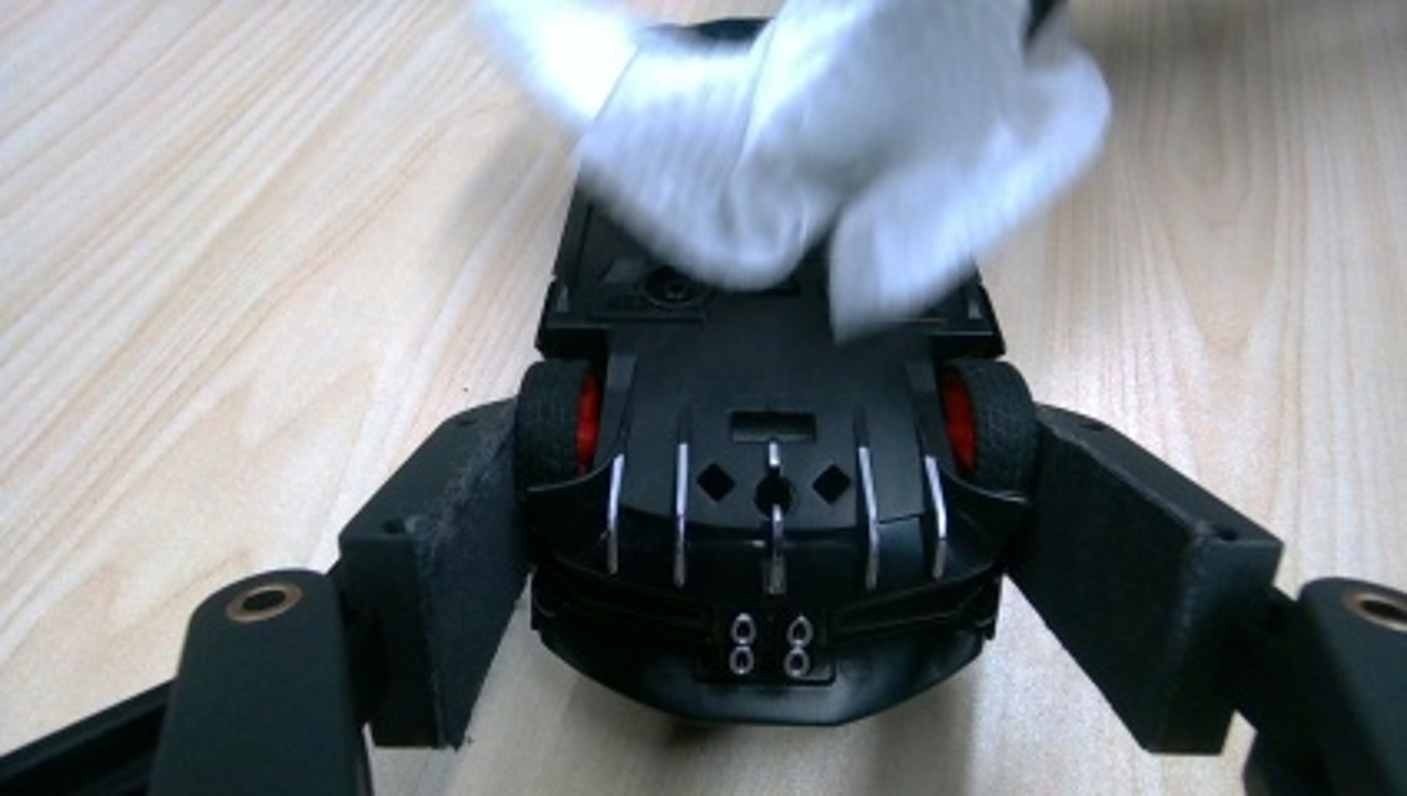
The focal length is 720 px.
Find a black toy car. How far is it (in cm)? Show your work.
Location: (774, 472)
Edges: (515, 433), (1010, 533)
Size in the image = sqrt((1010 - 515)^2 + (533 - 433)^2) = 505 px
True size: about 5.8 cm
Depth = focal length * true size / size in the image = 720 * 5.8 / 505 = 8.3 cm
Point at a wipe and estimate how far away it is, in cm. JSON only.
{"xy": [887, 127], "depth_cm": 9.5}
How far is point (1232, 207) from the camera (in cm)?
16.8
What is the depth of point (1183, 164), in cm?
17.5
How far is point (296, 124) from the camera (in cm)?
18.8
